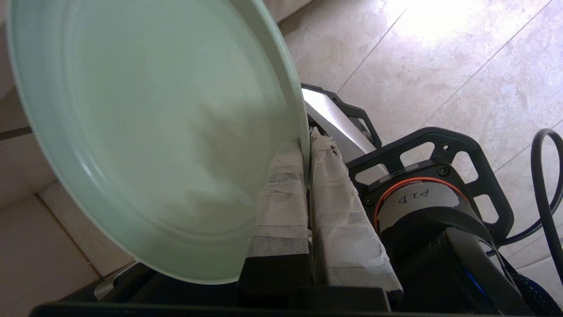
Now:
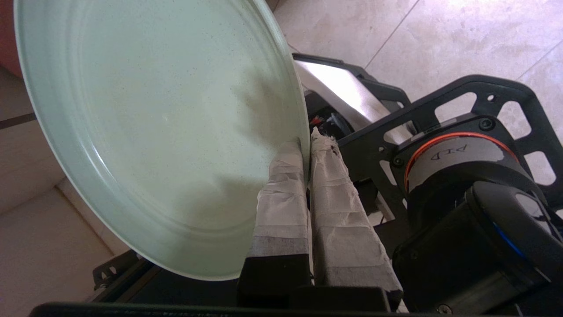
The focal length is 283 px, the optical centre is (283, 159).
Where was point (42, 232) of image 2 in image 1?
[20, 239]
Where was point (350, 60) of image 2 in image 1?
[326, 88]
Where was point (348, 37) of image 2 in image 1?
[323, 70]
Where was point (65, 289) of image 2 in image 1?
[41, 296]
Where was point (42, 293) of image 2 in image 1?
[16, 300]
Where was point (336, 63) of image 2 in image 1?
[316, 89]
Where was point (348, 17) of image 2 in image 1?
[323, 56]
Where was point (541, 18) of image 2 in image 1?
[451, 67]
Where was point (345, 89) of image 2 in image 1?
[323, 108]
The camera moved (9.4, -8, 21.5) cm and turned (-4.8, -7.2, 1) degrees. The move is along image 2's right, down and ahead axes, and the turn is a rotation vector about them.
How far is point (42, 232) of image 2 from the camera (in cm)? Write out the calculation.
In image 1: (20, 239)
Lens distortion: small
Corrected for the turn = (20, 239) rotated by (4.8, 7.2, -1) degrees = (85, 211)
Parallax in x = 85 - 42 = 43 px
Pixels from centre = 85 - 283 = -198 px
Depth = (focal length * move right - pixels from centre * move ahead) / parallax = (283 * 9.4 - (-198) * 21.5) / 43 = (2660.2 - (-4257)) / 43 = 6917.2 / 43 = 160.9 cm
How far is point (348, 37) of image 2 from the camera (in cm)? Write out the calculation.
In image 1: (323, 70)
Lens distortion: small
Corrected for the turn = (323, 70) rotated by (4.8, 7.2, -1) degrees = (360, 39)
Parallax in x = 360 - 348 = 12 px
Pixels from centre = 360 - 283 = 77 px
Depth = (focal length * move right - pixels from centre * move ahead) / parallax = (283 * 9.4 - 77 * 21.5) / 12 = (2660.2 - 1655.5) / 12 = 1004.7 / 12 = 83.7 cm
